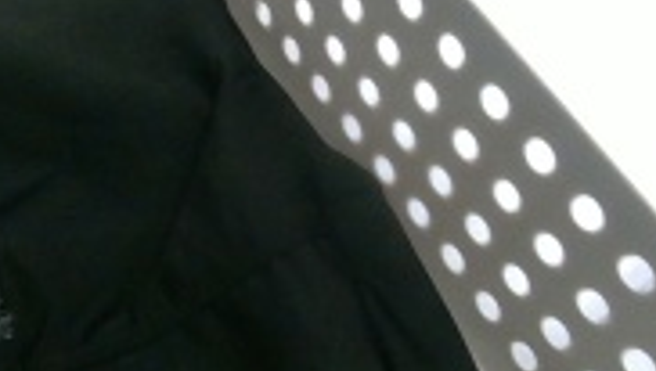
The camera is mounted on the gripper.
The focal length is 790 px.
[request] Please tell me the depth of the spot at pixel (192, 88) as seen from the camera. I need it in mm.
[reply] Approximately 202mm.
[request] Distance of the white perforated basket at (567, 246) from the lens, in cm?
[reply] Approximately 16.2cm.
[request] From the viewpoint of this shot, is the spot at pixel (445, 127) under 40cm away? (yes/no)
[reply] Yes.
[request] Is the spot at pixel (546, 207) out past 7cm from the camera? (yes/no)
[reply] Yes.
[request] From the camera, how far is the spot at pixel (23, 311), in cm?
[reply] Approximately 17.0cm.
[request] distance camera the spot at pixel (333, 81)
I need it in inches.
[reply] Approximately 8.3in.
